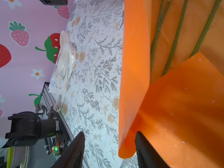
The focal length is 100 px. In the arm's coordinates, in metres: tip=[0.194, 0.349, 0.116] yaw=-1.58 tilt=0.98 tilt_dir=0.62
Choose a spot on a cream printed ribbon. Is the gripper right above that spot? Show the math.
Cream printed ribbon: at (65, 62)
Going straight down, the gripper lands at: (147, 125)
Offset right in the picture: about -0.337 m
Offset up in the picture: about 0.223 m
Picture right, in the arm's axes = (cos(yaw), sin(yaw)) = (cos(-1.58), sin(-1.58)) = (-0.009, -1.000)
Picture up, in the arm's axes = (-sin(yaw), cos(yaw)) = (1.000, -0.009)
Move = offset right * picture right + offset up * picture up = -0.337 * (-0.009, -1.000) + 0.223 * (1.000, -0.009) = (0.226, 0.335) m
New position = tip + move = (0.194, 0.349) + (0.226, 0.335) = (0.420, 0.684) m
Length of the move = sqrt(0.226^2 + 0.335^2) = 0.404 m
Lined up (within 0.02 m)? 0.404 >= 0.02, so no
